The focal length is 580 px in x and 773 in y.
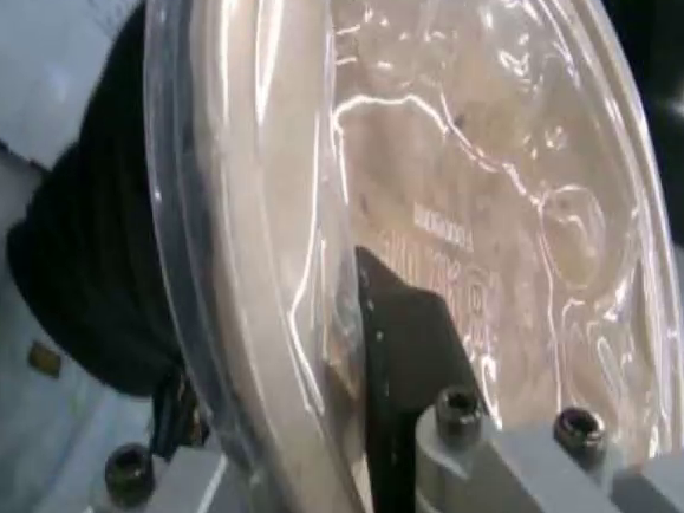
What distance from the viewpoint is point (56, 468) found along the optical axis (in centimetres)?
79.3

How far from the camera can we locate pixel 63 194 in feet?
2.78

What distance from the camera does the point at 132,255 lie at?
803mm

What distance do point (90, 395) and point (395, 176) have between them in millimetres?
744

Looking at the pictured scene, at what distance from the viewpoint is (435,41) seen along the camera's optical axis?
199 mm

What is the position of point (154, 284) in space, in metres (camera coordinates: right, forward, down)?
(-0.272, 0.810, 0.031)

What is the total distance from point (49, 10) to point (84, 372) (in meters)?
1.90

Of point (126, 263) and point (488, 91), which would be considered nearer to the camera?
point (488, 91)

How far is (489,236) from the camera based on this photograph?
205 millimetres

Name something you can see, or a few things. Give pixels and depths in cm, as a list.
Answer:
- bowl [441, 145]: 20.0 cm

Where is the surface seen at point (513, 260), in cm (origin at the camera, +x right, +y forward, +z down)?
(5.8, 20.7, 0.1)

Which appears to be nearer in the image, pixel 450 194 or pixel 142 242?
pixel 450 194

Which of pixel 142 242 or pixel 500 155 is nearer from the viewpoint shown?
pixel 500 155

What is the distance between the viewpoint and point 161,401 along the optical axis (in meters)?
0.91

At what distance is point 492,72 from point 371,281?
0.318 ft

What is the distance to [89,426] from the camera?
804 millimetres

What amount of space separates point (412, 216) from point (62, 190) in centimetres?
81.0

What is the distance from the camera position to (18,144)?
236.0 cm
